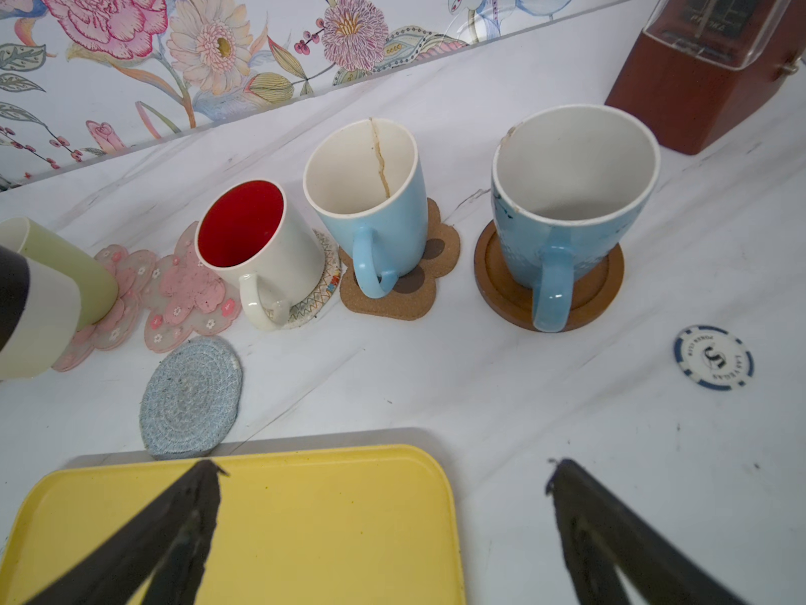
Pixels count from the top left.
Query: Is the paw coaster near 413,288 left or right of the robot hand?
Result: Going by the photo, right.
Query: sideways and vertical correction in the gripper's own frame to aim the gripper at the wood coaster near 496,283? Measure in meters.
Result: The alignment correction needed for the wood coaster near 496,283 in the gripper frame is 0.097 meters to the right and 0.035 meters down.
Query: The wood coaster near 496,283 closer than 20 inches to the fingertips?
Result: Yep.
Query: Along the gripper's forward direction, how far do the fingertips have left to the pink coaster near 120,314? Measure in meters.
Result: The pink coaster near 120,314 is 0.274 meters ahead.
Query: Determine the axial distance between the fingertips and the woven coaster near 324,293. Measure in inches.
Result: Approx. 8.8 inches.
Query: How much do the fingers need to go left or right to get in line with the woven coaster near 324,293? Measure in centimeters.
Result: Probably 5.1 centimeters to the left.
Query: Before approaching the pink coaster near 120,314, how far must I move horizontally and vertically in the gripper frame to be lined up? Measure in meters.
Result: It's 0.295 meters to the left and 0.115 meters down in the gripper's frame.
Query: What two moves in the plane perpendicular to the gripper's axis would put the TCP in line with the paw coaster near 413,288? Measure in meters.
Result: The in-plane displacement from the gripper axis to the paw coaster near 413,288 amounts to 0.031 meters to the right and 0.049 meters down.
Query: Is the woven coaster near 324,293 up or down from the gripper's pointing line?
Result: It's down in the gripper's frame.
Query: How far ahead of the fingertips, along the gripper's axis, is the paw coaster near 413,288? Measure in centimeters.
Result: 20.3 centimeters along the approach axis.
